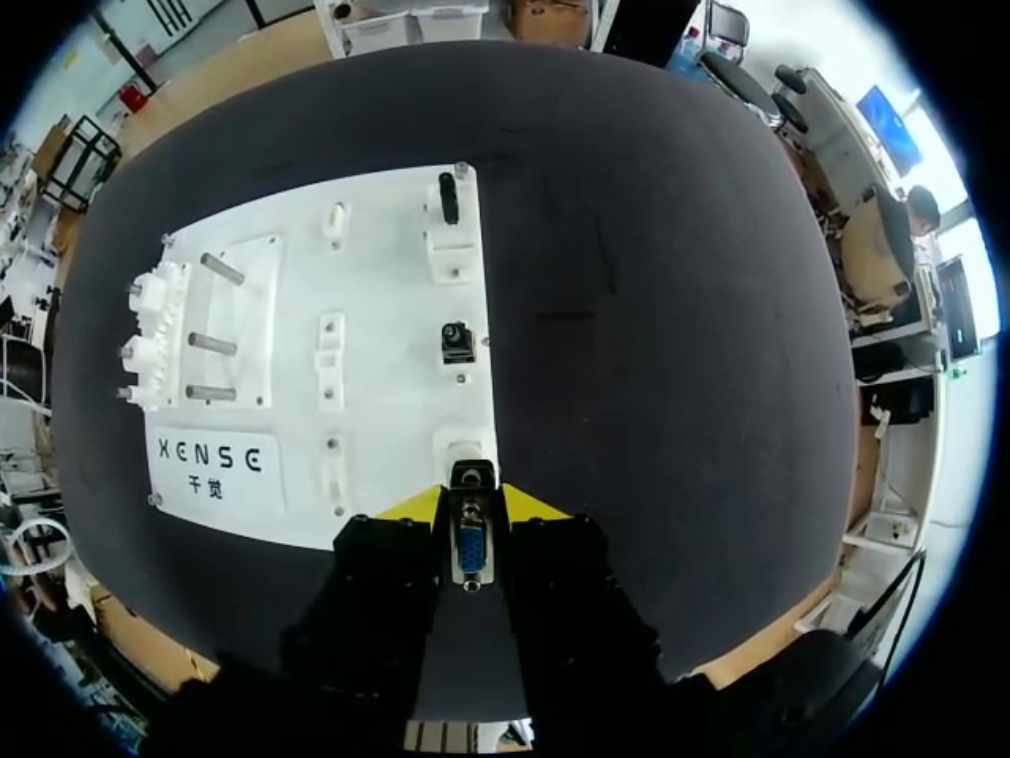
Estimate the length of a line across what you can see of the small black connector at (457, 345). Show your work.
True span ≈ 2.0 cm
Opposite edges: (456, 323), (459, 362)
Span in the image = √((459 − 456)² + (362 − 323)²) = 39 px
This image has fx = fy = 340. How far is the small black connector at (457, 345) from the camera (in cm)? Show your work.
Depth = focal length × true span ÷ span in the image = 340 × 2.0 ÷ 39 = 17.4 cm
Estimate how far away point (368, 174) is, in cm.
19.9
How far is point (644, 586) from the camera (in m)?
0.184
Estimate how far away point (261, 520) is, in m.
0.169
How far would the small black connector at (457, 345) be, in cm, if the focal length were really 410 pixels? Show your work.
Depth = focal length × true span ÷ span in the image = 410 × 2.0 ÷ 39 = 21.0 cm
